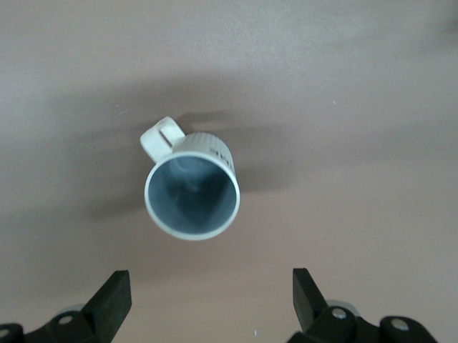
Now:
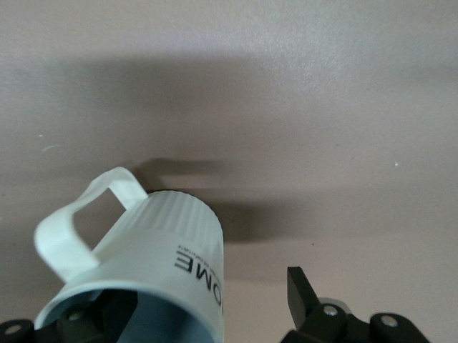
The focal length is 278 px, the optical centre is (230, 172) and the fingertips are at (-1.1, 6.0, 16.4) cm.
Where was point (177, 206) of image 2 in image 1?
[203, 137]
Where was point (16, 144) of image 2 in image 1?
[103, 112]
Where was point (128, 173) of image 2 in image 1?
[172, 121]
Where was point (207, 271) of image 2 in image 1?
[227, 159]
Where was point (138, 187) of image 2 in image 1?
[179, 130]
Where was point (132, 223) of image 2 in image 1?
[181, 142]
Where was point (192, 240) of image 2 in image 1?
[216, 147]
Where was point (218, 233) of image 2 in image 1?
[229, 153]
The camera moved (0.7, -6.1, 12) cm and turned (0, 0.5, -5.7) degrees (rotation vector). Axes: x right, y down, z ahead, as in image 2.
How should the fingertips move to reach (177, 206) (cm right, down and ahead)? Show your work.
In image 1: (203, 137)
Lens distortion: small
Corrected for the turn = (203, 137) rotated by (0, -0.5, 5.7) degrees = (204, 134)
Shift in y = 134 − 206 = -72 px
Pixels from centre = 134 − 172 = -38 px
Depth = (focal length × move down − pixels from centre × move ahead) / shift = (278 × (-6.1) − (-38) × 12) / (-72) = (-1695.8 − (-456)) / (-72) = -1239.8 / (-72) = 17.2 cm
Right of the camera = (x − centre x) × depth / focal length = (177 − 230) × 17.2 / 278 = -3.3 cm
Down from the camera = (y − centre y) × depth / focal length = (206 − 172) × 17.2 / 278 = 2.1 cm
From the fingertips = (right, down, depth) − fingertips = (-3.3, 2.1, 17.2) − (-1.1, 6.0, 16.4) = (-2.2, -3.9, 0.8) cm
If I closed now, would that point be between the fingertips? no
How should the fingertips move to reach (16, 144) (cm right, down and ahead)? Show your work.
In image 1: (103, 112)
Lens distortion: small
Corrected for the turn = (103, 112) rotated by (0, -0.5, 5.7) degrees = (107, 99)
Shift in x = 107 − 16 = 91 px
Pixels from centre = 107 − 230 = -123 px
Depth = (focal length × move right − pixels from centre × move ahead) / shift = (278 × 0.7 − (-123) × 12) / 91 = (194.6 − (-1476)) / 91 = 1670.6 / 91 = 18.4 cm
Right of the camera ≈ -14.4 cm
Down from the camera ≈ -1.9 cm
From the fingertips = (right, down, depth) − fingertips = (-14.4, -1.9, 18.4) − (-1.1, 6.0, 16.4) = (-13.3, -7.9, 2.0) cm
If I closed now, would that point be between the fingertips? no
